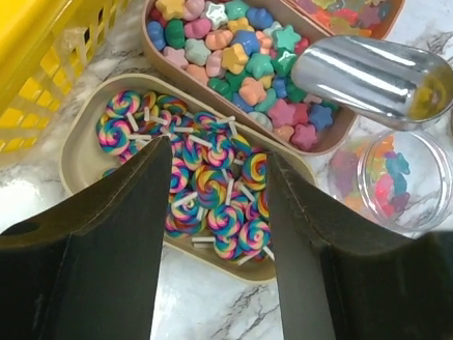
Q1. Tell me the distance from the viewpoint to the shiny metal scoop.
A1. 0.268 m

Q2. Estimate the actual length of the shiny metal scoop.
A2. 0.099 m

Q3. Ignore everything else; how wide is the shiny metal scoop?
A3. 0.054 m

